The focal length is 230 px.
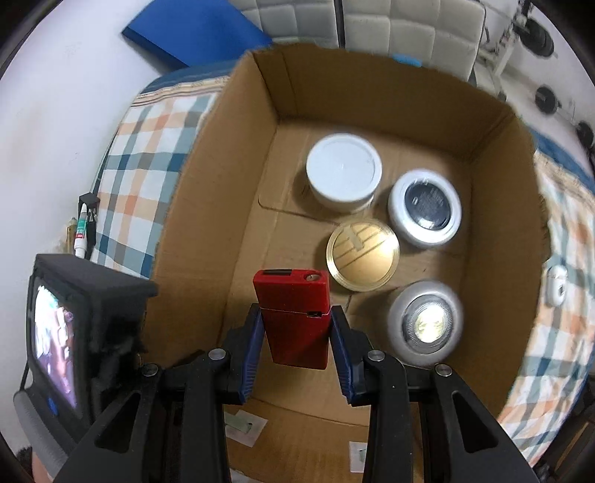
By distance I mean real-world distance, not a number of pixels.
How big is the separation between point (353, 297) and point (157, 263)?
0.17m

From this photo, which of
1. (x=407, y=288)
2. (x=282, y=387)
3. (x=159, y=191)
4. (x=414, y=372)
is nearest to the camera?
(x=414, y=372)

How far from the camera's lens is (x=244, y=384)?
64 millimetres

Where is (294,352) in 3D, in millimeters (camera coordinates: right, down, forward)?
(0, 55, 117)

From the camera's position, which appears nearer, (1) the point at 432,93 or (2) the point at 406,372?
(2) the point at 406,372

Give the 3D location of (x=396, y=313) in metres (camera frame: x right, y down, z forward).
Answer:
(0.075, 0.046, 0.155)

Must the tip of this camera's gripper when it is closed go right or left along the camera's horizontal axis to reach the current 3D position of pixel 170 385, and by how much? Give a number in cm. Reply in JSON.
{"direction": "left", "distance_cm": 4.3}

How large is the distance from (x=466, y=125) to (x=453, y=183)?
70 millimetres

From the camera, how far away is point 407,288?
16.0 centimetres

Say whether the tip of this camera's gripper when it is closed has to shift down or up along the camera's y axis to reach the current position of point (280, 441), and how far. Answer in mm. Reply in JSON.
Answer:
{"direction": "down", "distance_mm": 131}

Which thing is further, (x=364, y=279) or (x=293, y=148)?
(x=293, y=148)

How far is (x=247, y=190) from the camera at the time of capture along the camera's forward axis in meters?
0.22

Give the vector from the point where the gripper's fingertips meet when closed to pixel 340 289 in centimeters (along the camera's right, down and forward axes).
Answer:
(4.2, 0.0, 9.1)

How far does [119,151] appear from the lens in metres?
0.31

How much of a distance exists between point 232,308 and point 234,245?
2.58 inches

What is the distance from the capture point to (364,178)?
185 millimetres

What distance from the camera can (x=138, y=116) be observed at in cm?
31.4

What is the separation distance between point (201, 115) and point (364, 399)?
0.37 metres

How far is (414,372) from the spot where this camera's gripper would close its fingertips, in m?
0.08

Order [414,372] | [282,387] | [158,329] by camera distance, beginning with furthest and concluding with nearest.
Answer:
[282,387] > [158,329] > [414,372]

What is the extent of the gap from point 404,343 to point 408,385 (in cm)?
10.1

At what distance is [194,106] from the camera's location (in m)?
0.28

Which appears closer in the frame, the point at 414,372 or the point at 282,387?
the point at 414,372

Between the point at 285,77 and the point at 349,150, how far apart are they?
100mm

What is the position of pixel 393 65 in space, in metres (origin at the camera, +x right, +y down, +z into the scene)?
(0.082, -0.156, 0.132)

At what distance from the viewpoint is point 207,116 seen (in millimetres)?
138

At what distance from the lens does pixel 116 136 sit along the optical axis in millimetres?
318
